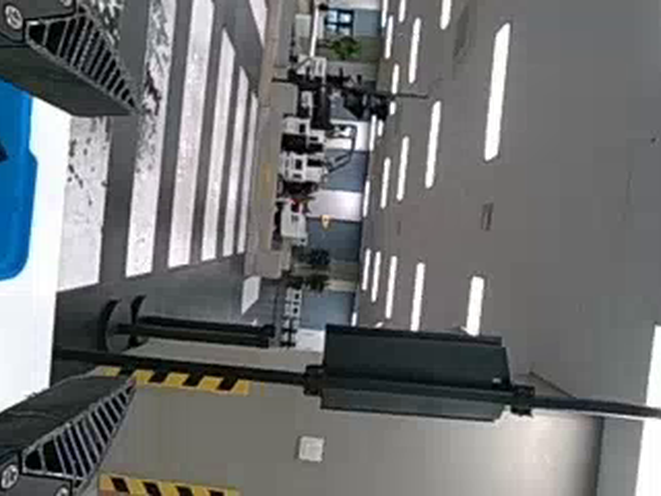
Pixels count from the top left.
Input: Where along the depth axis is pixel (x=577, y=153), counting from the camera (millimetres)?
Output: ~2841mm
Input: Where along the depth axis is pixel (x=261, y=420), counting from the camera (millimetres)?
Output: ~2330mm
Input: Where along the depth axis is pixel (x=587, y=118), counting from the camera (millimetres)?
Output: ~2763mm
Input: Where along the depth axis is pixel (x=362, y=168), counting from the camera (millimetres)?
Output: ~9141mm
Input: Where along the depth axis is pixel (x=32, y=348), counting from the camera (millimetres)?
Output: ~510mm
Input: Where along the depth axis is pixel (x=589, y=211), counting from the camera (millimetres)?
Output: ~2663mm
